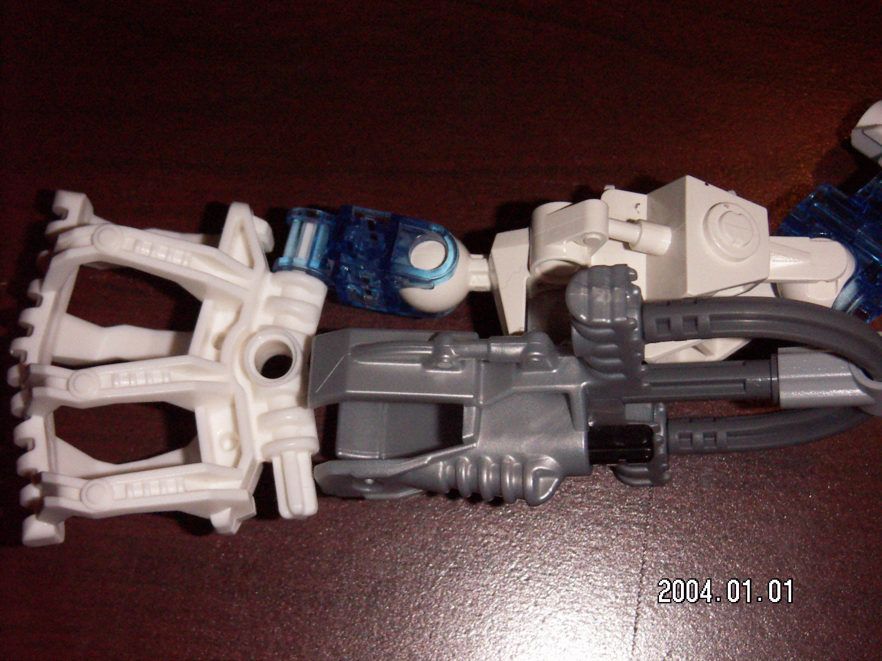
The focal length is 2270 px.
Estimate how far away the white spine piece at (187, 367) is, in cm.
28.8
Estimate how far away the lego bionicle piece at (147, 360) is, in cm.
28.8
